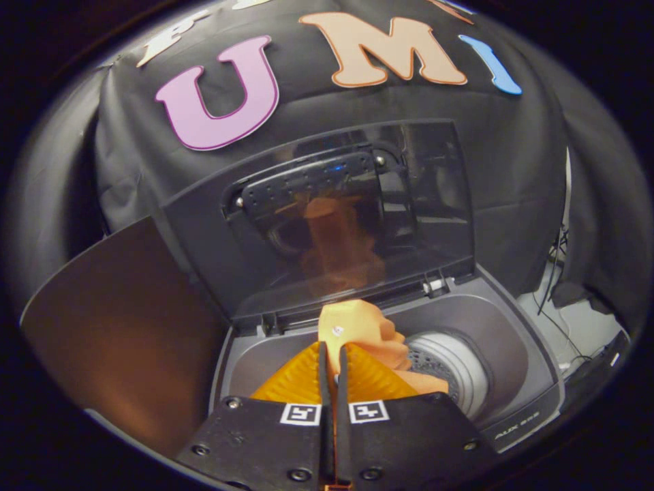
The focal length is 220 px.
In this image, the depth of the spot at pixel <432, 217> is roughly 0.226 m.
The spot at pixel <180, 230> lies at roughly 0.223 m from the camera.
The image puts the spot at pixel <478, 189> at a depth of 0.440 m.
